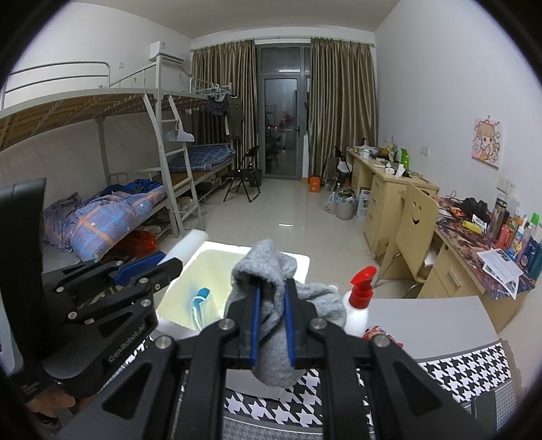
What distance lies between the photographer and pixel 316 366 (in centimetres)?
6.6

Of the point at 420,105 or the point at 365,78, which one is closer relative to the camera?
the point at 420,105

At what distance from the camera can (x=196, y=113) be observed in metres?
3.274

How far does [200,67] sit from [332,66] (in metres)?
2.386

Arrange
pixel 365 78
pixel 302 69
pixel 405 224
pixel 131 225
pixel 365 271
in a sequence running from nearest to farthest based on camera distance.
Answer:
pixel 365 271
pixel 405 224
pixel 131 225
pixel 365 78
pixel 302 69

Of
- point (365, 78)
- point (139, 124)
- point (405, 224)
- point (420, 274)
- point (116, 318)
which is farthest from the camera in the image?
point (365, 78)

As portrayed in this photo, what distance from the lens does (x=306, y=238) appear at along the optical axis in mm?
2060

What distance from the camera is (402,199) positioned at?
3.748 feet

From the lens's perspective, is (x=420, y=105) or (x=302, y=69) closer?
(x=420, y=105)

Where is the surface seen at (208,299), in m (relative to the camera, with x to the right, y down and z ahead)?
(-0.093, 0.103, 0.290)

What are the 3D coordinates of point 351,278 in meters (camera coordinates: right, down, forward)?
(0.643, 0.377, 1.543)

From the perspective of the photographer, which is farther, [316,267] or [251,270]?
[316,267]

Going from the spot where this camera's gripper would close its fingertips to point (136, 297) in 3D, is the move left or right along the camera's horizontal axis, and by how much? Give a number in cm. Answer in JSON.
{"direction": "left", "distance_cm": 9.1}

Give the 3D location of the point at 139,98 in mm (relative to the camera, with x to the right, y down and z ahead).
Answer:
(-1192, -1202, 1313)

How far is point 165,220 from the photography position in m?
2.179

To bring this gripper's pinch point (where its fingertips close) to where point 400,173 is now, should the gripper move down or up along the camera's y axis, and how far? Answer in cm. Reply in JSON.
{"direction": "up", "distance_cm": 51.7}

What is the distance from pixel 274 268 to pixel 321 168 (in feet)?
11.686

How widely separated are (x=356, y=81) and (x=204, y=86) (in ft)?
8.671

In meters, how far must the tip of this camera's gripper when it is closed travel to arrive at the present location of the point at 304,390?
0.247

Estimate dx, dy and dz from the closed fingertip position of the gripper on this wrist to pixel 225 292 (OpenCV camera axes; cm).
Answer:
(-7.9, 6.9, 21.0)

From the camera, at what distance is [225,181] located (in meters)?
3.393

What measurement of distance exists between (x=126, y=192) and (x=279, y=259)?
2.009m

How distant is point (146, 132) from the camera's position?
233.8 cm

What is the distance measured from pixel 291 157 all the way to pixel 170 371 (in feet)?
12.643

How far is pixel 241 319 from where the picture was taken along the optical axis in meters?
0.084

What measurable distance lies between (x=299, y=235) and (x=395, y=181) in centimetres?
108.9

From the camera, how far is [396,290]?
4.393ft
